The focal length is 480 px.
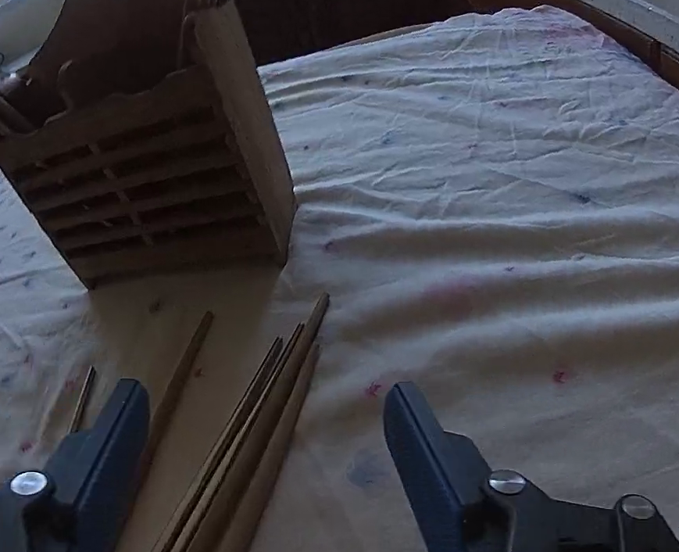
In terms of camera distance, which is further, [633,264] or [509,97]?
[509,97]

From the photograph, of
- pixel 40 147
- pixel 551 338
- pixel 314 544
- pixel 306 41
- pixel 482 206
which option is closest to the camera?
pixel 314 544

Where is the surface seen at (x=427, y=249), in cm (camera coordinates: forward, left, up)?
(24.1, -4.5, 1.3)

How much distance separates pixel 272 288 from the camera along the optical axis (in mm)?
246

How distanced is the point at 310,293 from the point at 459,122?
17.8 cm

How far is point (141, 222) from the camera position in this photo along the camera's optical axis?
245 millimetres

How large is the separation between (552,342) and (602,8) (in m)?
0.41

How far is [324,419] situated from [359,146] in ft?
0.68

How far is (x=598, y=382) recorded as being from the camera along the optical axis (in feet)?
0.55

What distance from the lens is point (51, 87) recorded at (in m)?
0.24

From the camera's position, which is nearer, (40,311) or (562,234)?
(562,234)

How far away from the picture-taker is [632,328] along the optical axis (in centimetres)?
17.7

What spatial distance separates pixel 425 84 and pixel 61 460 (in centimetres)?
38.5

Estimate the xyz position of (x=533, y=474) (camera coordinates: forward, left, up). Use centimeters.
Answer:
(14.9, -7.0, -6.8)

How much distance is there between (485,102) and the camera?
339 millimetres

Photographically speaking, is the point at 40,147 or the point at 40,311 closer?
the point at 40,147

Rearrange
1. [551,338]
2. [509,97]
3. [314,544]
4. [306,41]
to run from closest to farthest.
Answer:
1. [314,544]
2. [551,338]
3. [509,97]
4. [306,41]

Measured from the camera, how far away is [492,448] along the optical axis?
0.527 ft

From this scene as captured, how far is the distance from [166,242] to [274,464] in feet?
0.46

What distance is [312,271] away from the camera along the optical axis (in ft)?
0.81

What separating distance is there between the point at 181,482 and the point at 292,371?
0.07m

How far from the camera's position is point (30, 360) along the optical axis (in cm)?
24.2

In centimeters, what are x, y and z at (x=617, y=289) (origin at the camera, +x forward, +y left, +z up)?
(19.3, -12.8, -0.7)
